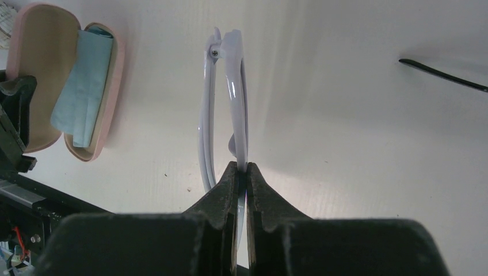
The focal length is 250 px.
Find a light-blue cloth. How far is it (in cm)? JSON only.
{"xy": [75, 111], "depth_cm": 28.0}
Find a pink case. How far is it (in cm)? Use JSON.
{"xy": [46, 25], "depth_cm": 23.5}
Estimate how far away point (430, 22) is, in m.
0.178
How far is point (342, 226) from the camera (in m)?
0.033
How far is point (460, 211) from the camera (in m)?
0.190
